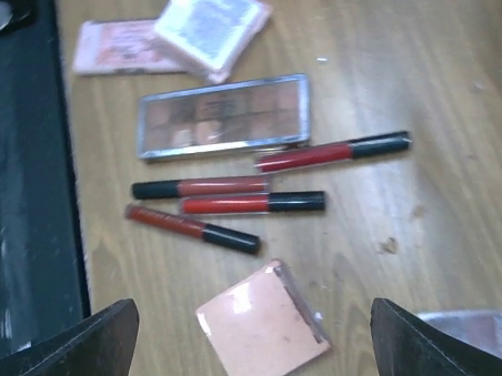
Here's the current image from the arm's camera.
How far must the jaws travel forward to reach the level of the small palette at (260, 325)? approximately 6 cm
Estimate how far from the lens the long eyeshadow palette at (252, 114) is. approximately 31 cm
